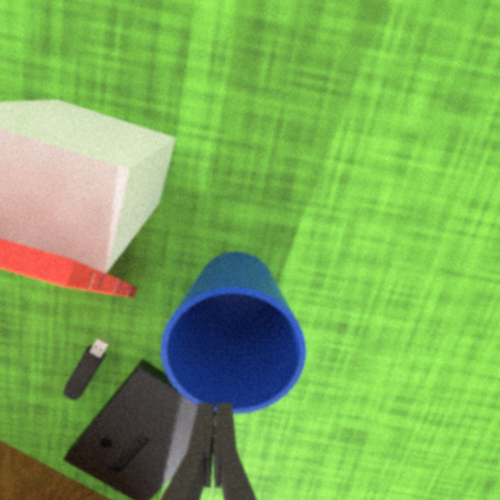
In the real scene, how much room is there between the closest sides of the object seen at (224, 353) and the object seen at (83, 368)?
approx. 2.6 inches

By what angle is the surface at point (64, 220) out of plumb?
approx. 90 degrees

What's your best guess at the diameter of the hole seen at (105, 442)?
approx. 0.4 inches

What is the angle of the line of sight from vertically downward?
approx. 18 degrees

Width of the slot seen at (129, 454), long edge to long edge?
approx. 0.3 inches

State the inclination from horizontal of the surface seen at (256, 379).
approx. 82 degrees

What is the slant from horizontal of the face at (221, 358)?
approx. 82 degrees

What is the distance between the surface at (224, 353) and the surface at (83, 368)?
approx. 4.1 inches

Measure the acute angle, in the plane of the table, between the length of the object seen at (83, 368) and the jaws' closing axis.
approx. 57 degrees

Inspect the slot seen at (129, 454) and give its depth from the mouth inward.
approx. 0.2 inches

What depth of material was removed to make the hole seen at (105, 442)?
approx. 0.3 inches

